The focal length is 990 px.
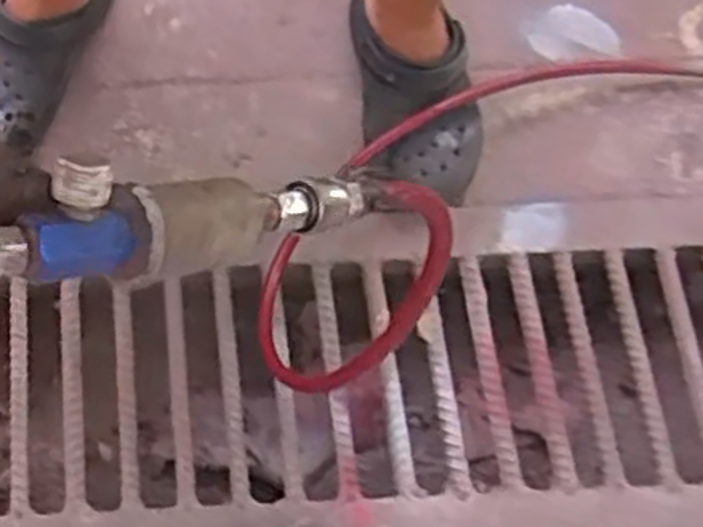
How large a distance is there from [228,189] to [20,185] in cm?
8.0

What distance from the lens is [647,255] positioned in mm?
1081

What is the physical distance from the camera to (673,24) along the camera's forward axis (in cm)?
116.6

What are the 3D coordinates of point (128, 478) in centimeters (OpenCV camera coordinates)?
(-20.6, 19.6, 88.6)

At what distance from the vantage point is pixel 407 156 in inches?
39.43

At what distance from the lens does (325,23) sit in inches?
42.65

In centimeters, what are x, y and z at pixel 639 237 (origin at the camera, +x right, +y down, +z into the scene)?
(27.7, -2.8, 107.0)

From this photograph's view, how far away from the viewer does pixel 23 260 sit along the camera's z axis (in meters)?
0.304

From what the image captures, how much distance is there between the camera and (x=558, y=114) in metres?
1.106

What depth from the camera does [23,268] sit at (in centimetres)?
30.6

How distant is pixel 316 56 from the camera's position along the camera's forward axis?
42.00 inches

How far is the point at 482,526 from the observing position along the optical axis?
932 millimetres

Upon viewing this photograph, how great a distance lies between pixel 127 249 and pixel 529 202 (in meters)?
0.742

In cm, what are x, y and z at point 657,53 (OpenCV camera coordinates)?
(31.9, -23.0, 115.2)

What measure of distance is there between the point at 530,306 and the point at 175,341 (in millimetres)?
350
